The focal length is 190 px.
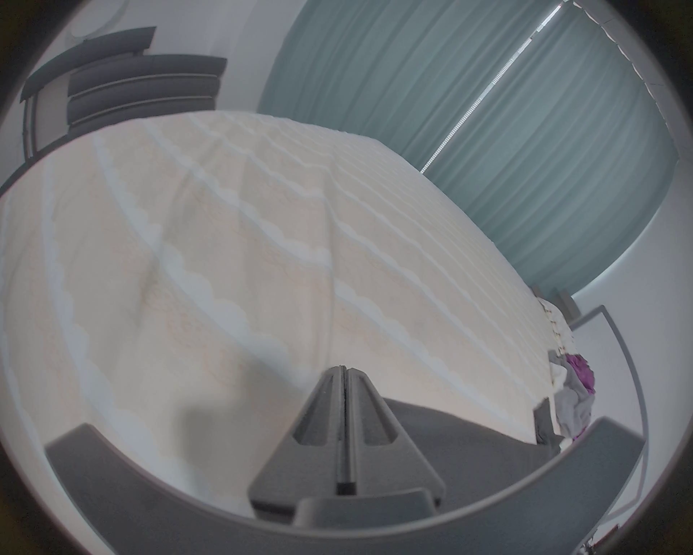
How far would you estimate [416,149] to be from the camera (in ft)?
3.695

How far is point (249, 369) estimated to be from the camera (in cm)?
8.3

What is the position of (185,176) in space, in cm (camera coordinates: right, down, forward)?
(-15.3, -9.7, 13.0)

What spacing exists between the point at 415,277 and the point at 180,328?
0.706 ft

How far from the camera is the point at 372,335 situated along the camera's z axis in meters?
0.134

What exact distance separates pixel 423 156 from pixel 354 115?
2.091 ft

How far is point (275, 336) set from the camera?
0.326 ft

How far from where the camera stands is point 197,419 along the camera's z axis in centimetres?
5.7

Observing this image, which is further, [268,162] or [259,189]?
[268,162]

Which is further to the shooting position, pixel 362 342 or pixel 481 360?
pixel 481 360

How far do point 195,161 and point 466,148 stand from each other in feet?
4.859

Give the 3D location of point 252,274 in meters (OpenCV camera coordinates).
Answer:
(-0.061, -0.002, 0.115)

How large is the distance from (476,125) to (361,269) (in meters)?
1.477

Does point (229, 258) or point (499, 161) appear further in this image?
point (499, 161)

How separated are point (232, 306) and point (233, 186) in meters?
0.126

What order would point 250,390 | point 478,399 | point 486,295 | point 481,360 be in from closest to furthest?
point 250,390, point 478,399, point 481,360, point 486,295

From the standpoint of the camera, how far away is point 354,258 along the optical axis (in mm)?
174

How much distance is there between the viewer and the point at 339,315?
12.9 cm

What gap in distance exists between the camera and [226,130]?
212mm

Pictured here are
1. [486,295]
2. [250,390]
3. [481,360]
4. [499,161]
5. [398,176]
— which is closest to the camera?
[250,390]

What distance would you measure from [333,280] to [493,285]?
1.477 feet

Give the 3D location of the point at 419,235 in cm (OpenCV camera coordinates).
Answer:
(11.9, -6.8, 28.8)

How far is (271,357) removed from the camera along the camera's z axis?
9.2cm
